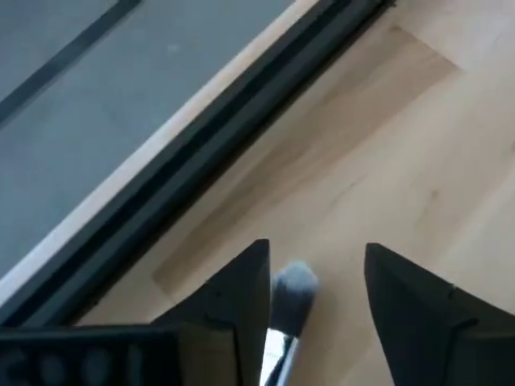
I need to move sideways to line up with the brush at pixel (295, 282), and the move is 0.8 centimetres left.
To be level with the brush at pixel (295, 282), the gripper must still advance 2.8 centimetres.
